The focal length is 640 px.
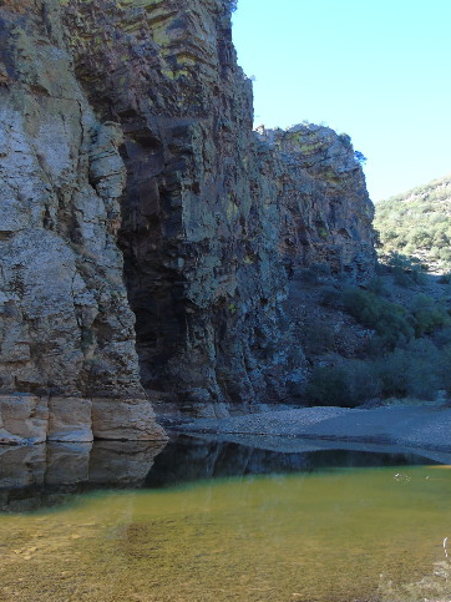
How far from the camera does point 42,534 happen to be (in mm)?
8201

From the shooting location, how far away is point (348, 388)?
1369 inches

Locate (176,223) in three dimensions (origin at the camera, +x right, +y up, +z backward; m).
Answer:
(-2.20, 3.46, -29.09)

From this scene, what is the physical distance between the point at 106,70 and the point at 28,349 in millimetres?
14201

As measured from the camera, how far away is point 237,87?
36344 millimetres

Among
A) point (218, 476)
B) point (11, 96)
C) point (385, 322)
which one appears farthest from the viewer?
point (385, 322)

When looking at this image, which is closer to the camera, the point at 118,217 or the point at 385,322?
the point at 118,217

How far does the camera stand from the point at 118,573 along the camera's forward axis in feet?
21.5

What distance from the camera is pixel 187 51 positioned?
100.0 feet

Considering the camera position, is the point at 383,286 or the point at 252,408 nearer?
the point at 252,408

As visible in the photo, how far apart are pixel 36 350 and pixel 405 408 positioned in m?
16.3

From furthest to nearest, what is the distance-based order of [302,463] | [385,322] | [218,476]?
[385,322] → [302,463] → [218,476]

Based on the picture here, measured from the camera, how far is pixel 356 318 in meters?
48.4

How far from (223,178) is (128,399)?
15.1 m

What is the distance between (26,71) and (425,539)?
63.7ft

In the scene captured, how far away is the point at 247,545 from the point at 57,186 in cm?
1619

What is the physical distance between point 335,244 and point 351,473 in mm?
42963

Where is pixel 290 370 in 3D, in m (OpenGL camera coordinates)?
(3.95, -4.21, -38.52)

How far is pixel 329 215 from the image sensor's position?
5740cm

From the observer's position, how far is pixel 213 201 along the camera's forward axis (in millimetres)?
31476

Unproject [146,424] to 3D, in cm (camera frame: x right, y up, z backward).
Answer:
(-263, -412, -2139)

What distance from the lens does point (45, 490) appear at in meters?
11.6

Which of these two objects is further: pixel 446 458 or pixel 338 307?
pixel 338 307
